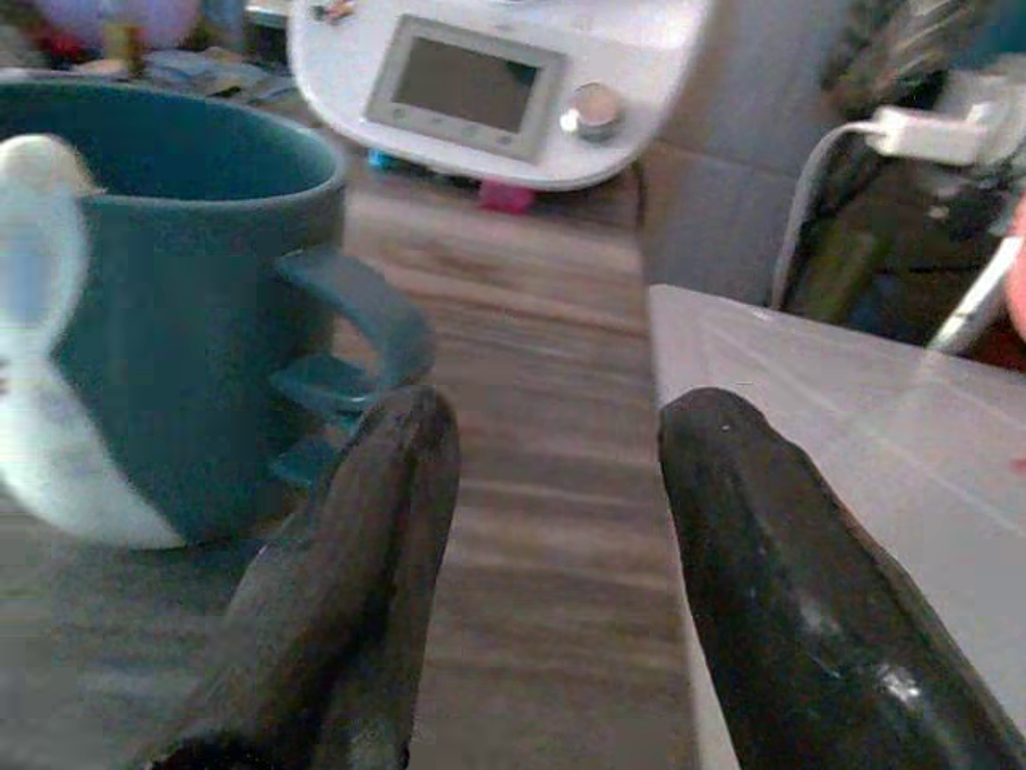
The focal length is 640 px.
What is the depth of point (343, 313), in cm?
12.9
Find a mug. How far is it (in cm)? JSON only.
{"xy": [172, 384], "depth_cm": 12.8}
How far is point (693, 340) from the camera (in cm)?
38.7
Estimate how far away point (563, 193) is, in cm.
50.1
